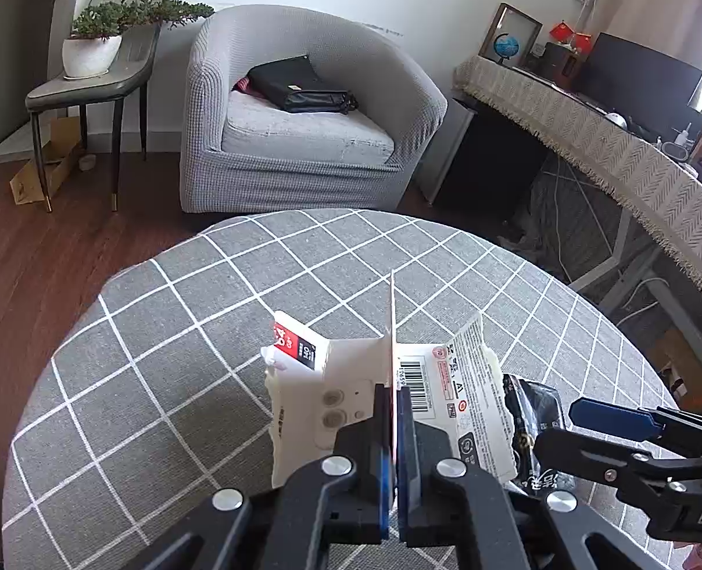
1. The surface at (x=665, y=111) is how far from the camera? A rough figure will do.
78 centimetres
2. How far would I have to move to get from the surface at (x=688, y=249) to the surface at (x=251, y=356) in a straight line? A rough figure will do.
85 centimetres
3. Which is farther away in this picture, the surface at (x=329, y=527) or the surface at (x=486, y=134)?
the surface at (x=486, y=134)
4. Could you estimate how far the surface at (x=290, y=281) is from the camera? A rough figure will do.
22 centimetres
5. Could you estimate how far the surface at (x=688, y=249) is from the camera? A rough figure will do.
51 centimetres
